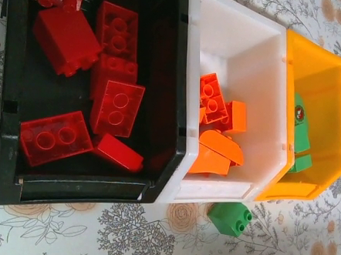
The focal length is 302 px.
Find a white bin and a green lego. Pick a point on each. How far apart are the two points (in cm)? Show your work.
White bin: at (247, 56), depth: about 33.2 cm
Green lego: at (231, 220), depth: about 32.3 cm
Gap in the image plane: about 18.1 cm
Depth gap = 33.2 - 32.3 = 0.9 cm
Straight-line distance = sqrt(gap in the image plane^2 + depth gap^2) = sqrt(18.1^2 + 0.9^2) = 18.1 cm
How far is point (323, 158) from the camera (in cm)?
38.4
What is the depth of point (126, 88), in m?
0.239
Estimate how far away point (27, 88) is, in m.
0.232
